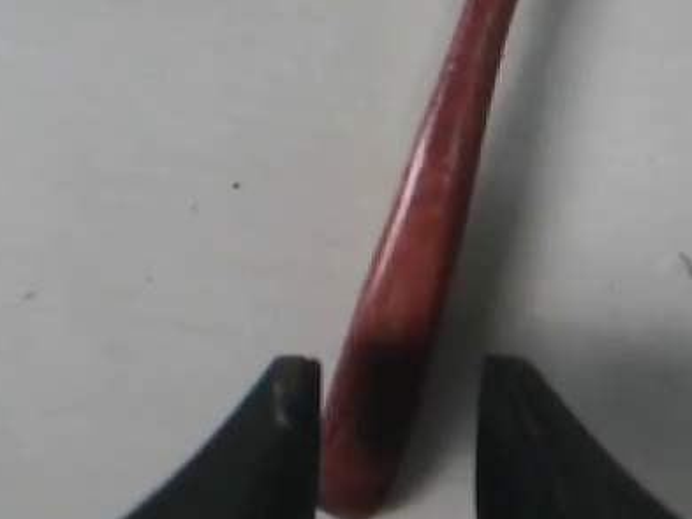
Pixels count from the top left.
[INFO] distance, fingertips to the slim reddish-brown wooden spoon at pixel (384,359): 2 centimeters
